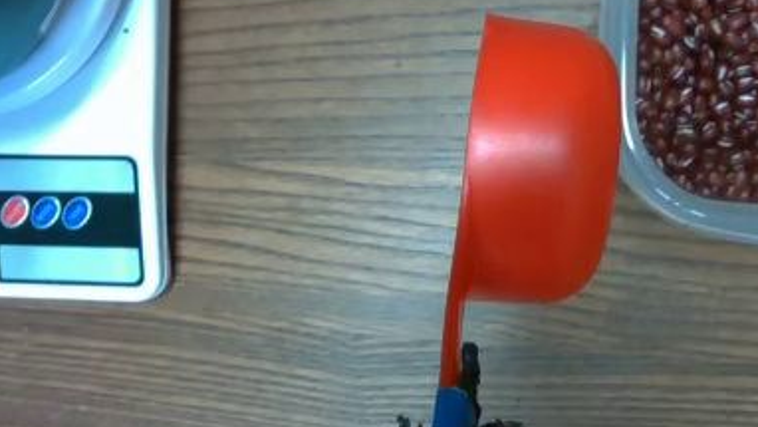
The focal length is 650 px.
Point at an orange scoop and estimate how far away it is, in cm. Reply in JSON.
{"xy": [544, 134], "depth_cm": 11.3}
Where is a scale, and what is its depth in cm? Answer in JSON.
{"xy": [2, 189], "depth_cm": 27.4}
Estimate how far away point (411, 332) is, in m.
0.28
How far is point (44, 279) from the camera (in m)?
0.28
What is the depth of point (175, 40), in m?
0.29
